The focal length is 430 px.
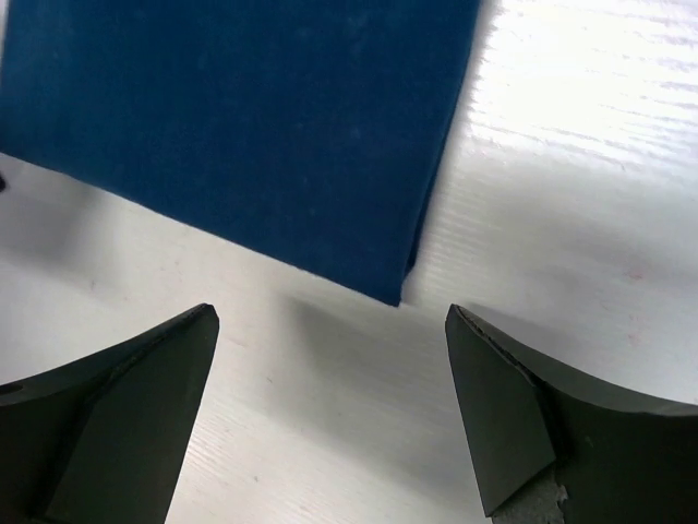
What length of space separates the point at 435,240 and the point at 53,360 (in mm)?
265

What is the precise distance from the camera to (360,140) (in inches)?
6.24

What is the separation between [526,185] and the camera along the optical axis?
145 mm

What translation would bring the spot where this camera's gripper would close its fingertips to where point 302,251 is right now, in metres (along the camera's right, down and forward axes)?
(-0.013, -0.024, 0.032)

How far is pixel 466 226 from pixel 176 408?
112 mm

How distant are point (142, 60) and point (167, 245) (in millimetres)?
85

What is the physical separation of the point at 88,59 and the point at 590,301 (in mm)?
235

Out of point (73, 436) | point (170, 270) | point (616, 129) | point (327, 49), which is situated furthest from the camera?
point (170, 270)

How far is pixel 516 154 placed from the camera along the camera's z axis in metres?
0.14

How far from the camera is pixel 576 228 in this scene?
142mm

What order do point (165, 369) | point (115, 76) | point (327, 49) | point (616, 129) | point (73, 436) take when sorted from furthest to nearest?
1. point (115, 76)
2. point (327, 49)
3. point (616, 129)
4. point (165, 369)
5. point (73, 436)

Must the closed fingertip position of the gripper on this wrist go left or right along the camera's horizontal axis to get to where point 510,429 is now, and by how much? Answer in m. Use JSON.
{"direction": "right", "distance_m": 0.042}

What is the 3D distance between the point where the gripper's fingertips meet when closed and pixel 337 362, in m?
0.05

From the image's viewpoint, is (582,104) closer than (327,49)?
Yes

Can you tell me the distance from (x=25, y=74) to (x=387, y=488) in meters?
0.27

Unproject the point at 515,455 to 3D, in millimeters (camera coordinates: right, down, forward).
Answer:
(36, 40, 91)

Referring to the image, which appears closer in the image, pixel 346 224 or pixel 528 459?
pixel 528 459

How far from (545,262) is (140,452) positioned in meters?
0.14

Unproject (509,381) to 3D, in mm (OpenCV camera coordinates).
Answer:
(35, 25, 94)

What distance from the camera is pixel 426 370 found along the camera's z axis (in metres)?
0.17

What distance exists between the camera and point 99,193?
0.23 m

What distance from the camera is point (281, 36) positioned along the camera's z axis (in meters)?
0.16

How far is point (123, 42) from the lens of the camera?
18.6 cm

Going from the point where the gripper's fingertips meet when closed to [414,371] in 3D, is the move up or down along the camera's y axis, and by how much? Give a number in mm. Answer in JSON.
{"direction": "down", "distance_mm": 26}

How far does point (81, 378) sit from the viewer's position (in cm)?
8.2

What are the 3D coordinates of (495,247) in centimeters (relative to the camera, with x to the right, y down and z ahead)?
(5.3, -0.8, 15.4)

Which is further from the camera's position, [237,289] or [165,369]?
[237,289]
